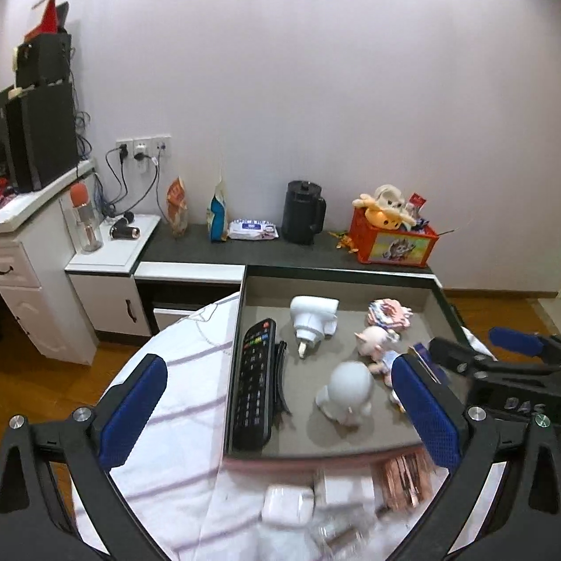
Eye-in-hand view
Were both items moved onto the same ray from the camera without changing their distances, which would be the occluder, the black kettle at x=304, y=209 or the black remote at x=257, y=360?
Answer:
The black remote
If the photo were read like a map with north at the top, which of the black remote at x=257, y=360 or the black kettle at x=304, y=209 would be further north?
Answer:
The black kettle
If the image is covered over from the bottom upward, is the black remote at x=257, y=360 hidden before the black kettle at x=304, y=209?
Answer:
Yes
